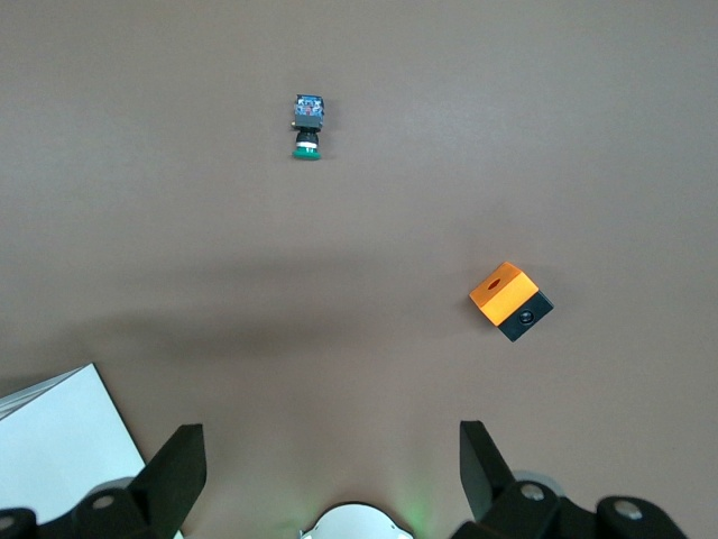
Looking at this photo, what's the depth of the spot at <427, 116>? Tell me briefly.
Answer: About 58.2 centimetres.
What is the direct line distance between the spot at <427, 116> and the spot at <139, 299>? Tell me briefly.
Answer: About 50.0 centimetres apart.
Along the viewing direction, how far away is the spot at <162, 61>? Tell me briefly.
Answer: 58.2 centimetres, roughly.
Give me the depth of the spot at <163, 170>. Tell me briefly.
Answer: 61.3 centimetres, roughly.
